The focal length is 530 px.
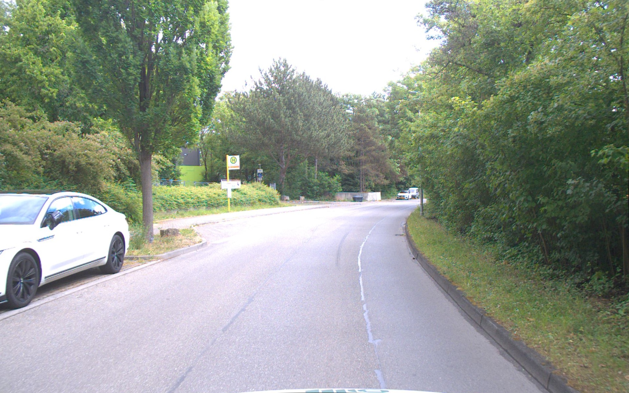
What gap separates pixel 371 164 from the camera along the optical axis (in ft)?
229

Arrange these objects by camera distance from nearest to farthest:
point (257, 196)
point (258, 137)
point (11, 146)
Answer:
point (11, 146) → point (257, 196) → point (258, 137)

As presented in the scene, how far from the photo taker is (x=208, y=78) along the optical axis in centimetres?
1353

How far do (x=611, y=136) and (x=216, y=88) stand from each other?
977cm

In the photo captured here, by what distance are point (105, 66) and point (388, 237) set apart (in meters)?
10.3

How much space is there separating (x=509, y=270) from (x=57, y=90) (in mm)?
18181

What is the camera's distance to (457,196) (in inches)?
664

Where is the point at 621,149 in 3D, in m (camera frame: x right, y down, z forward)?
(3.23, -0.44, 5.66)

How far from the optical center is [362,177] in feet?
236

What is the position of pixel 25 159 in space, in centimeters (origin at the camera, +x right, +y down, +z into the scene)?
(-733, -80, 1316)

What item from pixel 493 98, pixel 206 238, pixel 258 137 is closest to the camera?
pixel 493 98

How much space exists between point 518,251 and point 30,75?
18.0 metres

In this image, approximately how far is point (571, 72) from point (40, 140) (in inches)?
541

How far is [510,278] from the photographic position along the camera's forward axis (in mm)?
8391

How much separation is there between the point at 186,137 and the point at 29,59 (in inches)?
415

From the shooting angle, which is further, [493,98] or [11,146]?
[11,146]

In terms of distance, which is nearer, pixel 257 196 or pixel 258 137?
pixel 257 196

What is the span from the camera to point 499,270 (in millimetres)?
8970

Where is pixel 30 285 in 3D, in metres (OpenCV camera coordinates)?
(-3.62, 1.10, 6.63)

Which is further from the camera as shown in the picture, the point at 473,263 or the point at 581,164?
the point at 473,263

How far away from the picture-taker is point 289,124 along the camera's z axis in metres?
51.8

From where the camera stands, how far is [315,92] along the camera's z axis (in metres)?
60.6

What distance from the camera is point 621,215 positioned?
280 inches
